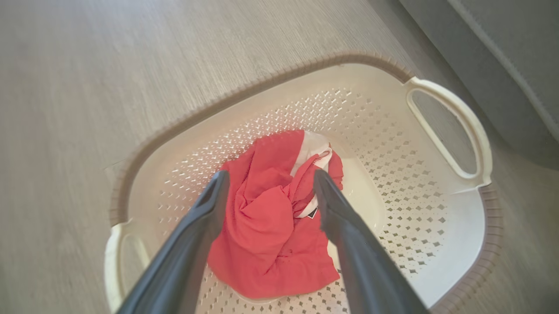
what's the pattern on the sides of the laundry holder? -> rows of small holes
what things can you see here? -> there's a cream basket with some red and white fabric in it, a pale floor, a grey object in the top right corner and two dark gripper fingers.
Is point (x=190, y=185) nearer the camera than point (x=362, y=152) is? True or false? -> True.
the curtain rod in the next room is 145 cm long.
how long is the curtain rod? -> the curtain rod is 145 cm long.
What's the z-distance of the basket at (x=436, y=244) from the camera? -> ~8.2 inches.
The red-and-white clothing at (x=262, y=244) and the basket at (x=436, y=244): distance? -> ~7.2 inches.
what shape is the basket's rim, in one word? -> oval
